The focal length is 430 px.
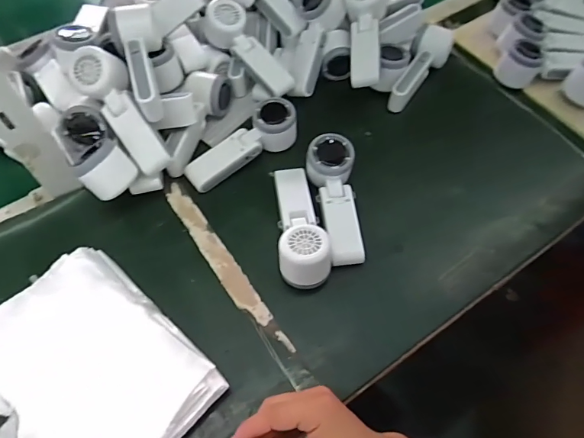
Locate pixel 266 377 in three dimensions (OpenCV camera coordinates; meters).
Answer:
(-0.027, 0.167, 0.449)

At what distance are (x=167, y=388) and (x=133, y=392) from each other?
3.2cm

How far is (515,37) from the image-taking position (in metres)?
0.636

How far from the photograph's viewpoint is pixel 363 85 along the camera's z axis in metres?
0.607

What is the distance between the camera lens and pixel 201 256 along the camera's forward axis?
1.703 feet

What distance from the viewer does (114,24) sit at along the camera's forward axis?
1.736 feet

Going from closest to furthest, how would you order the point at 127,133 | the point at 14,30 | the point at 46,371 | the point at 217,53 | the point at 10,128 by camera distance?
the point at 46,371 < the point at 10,128 < the point at 127,133 < the point at 217,53 < the point at 14,30

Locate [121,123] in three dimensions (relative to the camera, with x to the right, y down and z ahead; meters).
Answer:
(-0.209, -0.118, 0.523)

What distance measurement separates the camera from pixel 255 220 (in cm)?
55.5

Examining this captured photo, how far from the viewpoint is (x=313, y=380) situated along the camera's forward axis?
0.447m

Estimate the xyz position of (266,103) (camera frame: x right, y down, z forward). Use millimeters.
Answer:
(-35, -158, 584)

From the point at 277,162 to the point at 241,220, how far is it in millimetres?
107

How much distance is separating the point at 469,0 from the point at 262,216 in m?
0.586

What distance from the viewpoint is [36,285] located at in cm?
45.3

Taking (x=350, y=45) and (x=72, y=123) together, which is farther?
(x=350, y=45)

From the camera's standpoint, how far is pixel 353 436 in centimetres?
33.2

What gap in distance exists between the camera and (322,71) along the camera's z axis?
0.653m

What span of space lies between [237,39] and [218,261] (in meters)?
0.340

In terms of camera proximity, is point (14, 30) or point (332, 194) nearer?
point (332, 194)

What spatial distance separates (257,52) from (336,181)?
237 mm

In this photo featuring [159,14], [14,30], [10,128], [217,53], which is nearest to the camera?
[10,128]

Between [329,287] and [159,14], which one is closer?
[329,287]

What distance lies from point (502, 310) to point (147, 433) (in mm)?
1203
